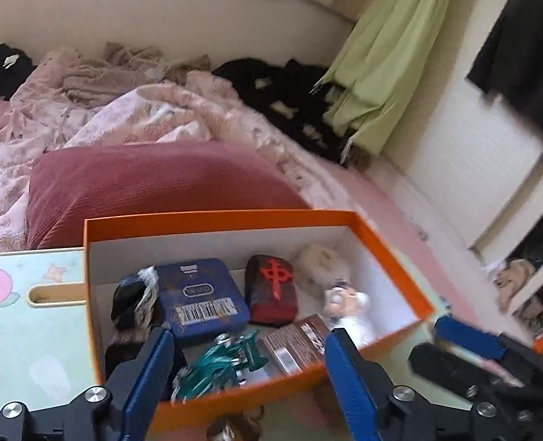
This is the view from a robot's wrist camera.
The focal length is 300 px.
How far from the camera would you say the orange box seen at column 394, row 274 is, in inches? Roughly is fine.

I'd estimate 10 inches.

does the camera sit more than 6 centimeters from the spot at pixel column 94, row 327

yes

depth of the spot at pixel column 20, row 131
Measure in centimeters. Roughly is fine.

53 centimeters.

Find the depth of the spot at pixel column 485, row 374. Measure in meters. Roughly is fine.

Looks like 0.10 meters.

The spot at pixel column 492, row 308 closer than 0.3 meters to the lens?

no

